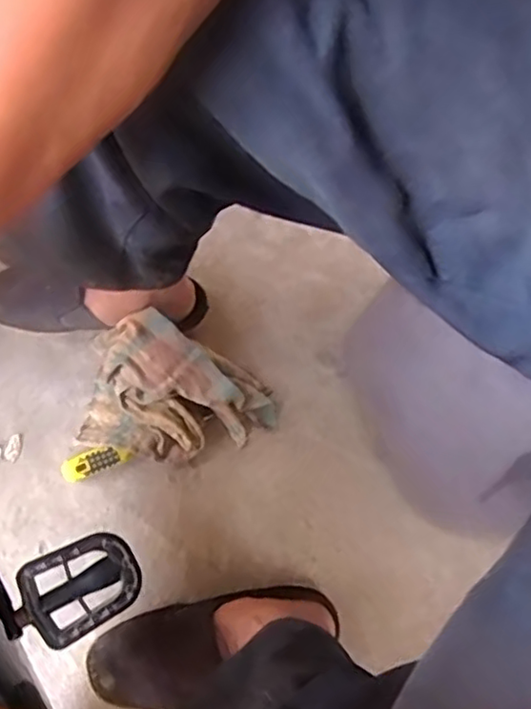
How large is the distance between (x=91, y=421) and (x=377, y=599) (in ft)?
1.206

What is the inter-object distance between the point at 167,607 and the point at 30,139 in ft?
1.747

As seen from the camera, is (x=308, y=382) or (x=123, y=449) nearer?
(x=123, y=449)

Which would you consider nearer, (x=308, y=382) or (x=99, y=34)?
(x=99, y=34)

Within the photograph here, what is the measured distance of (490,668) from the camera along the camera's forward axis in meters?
0.263

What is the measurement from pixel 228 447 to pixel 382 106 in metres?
0.465

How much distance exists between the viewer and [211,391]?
2.207 feet

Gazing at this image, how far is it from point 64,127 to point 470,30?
0.194m

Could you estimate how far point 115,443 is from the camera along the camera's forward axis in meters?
0.679

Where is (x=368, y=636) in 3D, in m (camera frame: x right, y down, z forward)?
(0.106, 0.301, 0.682)

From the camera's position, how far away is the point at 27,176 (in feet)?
0.850

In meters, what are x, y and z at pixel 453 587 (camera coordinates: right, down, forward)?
(0.201, 0.258, 0.723)

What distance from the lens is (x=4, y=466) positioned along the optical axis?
66.8 centimetres

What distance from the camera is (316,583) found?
69.1 centimetres

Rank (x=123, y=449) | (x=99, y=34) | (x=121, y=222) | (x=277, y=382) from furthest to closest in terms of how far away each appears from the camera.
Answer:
(x=277, y=382) → (x=123, y=449) → (x=121, y=222) → (x=99, y=34)

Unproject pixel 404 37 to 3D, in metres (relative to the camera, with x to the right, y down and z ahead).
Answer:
(0.061, -0.144, 0.317)

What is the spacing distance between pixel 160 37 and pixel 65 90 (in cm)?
4.3

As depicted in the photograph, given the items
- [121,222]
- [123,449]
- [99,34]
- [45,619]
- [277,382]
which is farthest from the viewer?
[277,382]

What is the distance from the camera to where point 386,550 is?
2.345 feet

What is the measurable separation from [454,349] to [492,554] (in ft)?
1.077

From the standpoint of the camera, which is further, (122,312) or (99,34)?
(122,312)

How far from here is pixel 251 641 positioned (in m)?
0.537

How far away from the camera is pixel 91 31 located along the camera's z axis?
9.27 inches
